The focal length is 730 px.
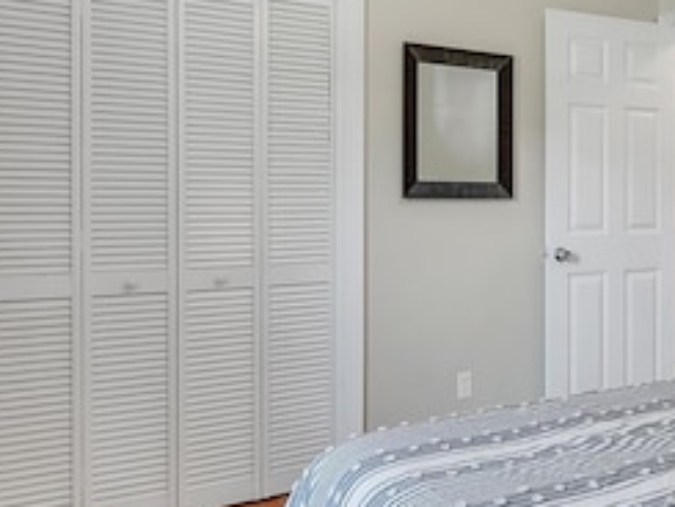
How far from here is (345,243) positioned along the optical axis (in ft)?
10.0

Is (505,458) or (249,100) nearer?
(505,458)

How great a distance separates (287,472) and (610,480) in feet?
6.58

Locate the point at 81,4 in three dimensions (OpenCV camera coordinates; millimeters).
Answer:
(-835, -859, 2745)

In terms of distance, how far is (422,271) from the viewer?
10.5 ft

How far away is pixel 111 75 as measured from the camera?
2.79 metres

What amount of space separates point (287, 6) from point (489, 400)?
6.25ft

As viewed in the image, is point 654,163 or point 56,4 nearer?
point 56,4

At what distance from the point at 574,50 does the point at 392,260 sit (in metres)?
1.33

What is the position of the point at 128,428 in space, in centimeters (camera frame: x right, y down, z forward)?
(-71, 62, 285)

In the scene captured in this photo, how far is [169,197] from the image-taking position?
286 centimetres

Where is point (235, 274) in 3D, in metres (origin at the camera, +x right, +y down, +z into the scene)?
(-0.35, 0.08, 2.95)

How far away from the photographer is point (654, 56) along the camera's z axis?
3.45m

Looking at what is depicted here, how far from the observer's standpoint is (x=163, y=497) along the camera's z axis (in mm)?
2910

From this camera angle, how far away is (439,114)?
318 centimetres

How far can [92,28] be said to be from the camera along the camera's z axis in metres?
2.76

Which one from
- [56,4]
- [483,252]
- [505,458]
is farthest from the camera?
[483,252]

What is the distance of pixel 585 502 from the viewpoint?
3.67 ft

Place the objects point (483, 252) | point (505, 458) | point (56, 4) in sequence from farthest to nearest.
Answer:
1. point (483, 252)
2. point (56, 4)
3. point (505, 458)

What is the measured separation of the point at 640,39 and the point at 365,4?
1425mm

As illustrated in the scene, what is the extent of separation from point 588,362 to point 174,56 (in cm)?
220

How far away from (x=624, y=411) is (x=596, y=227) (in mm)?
1959
